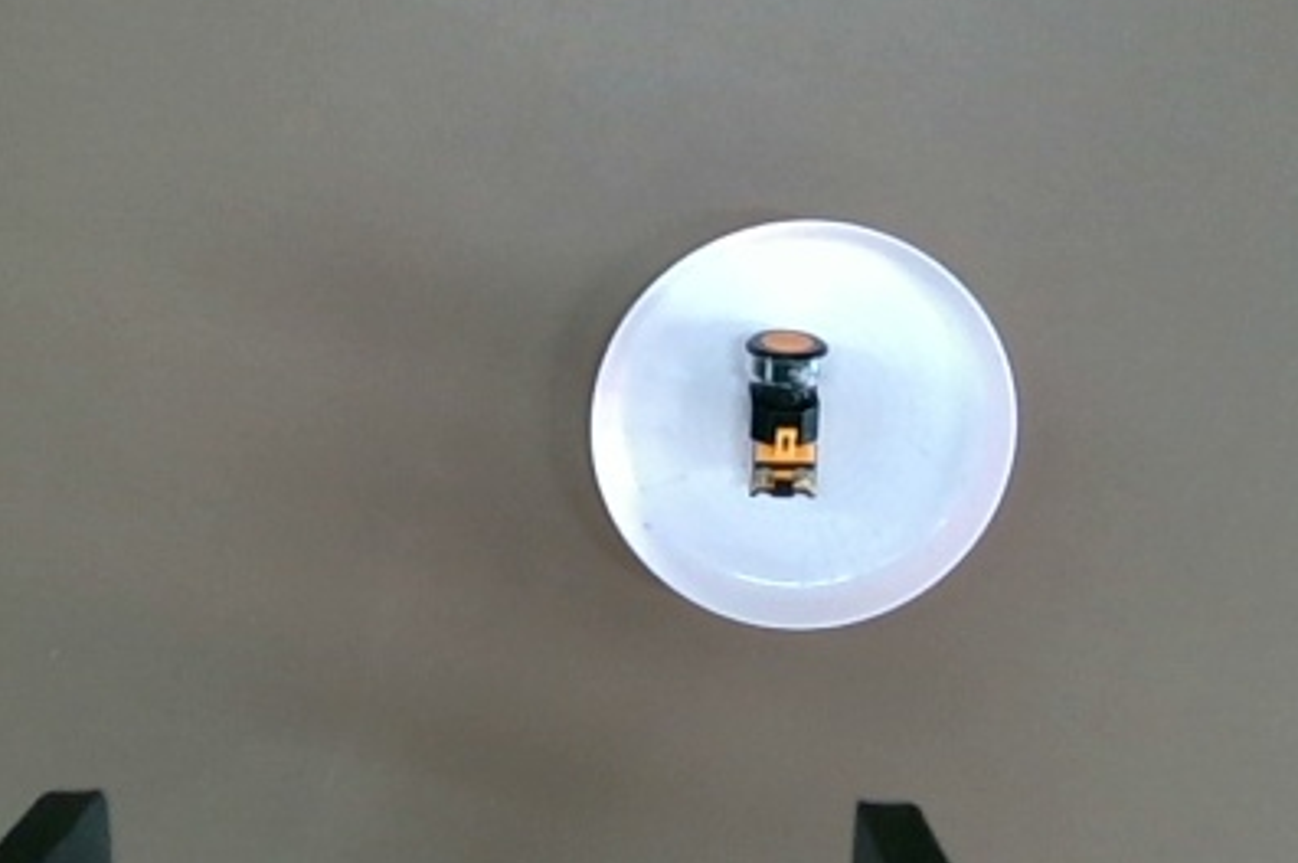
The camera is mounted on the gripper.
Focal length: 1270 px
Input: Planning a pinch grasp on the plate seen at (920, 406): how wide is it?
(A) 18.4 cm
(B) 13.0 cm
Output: A
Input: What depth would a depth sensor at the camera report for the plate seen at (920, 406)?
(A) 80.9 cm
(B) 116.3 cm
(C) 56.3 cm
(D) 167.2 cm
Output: C
